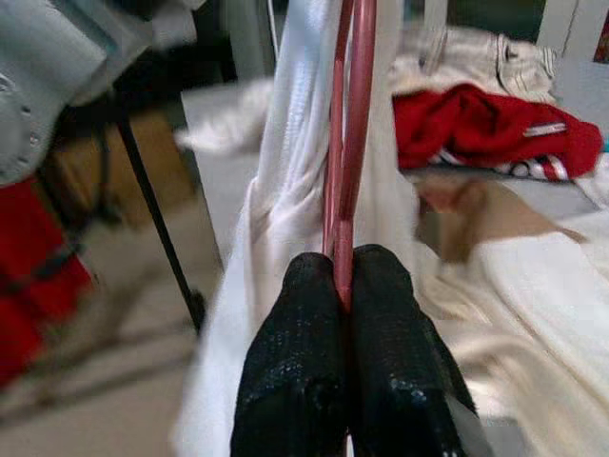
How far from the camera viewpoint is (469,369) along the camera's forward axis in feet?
0.658

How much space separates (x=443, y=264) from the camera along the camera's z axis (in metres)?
0.271

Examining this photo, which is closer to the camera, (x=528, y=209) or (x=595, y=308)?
(x=595, y=308)

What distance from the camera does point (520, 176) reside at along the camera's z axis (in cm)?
37.5

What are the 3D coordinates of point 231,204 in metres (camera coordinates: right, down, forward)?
(-0.072, -0.021, 0.380)

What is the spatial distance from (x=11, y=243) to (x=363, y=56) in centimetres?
102.2

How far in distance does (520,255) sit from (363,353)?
0.680 ft

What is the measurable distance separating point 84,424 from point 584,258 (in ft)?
3.557

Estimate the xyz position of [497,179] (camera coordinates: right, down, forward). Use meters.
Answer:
(0.188, -0.045, 0.373)

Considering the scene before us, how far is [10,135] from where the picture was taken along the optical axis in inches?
6.08

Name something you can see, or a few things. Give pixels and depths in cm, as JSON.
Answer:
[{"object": "red rods", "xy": [352, 114], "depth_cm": 7.6}]

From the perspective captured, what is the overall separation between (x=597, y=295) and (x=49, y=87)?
0.281 meters

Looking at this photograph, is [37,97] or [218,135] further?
[218,135]

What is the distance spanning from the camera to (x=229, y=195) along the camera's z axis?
0.396m

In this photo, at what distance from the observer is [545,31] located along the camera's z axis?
1.000m

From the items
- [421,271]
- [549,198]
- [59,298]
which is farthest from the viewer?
[59,298]

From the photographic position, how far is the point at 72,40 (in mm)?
141

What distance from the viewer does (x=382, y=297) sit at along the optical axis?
0.238 feet
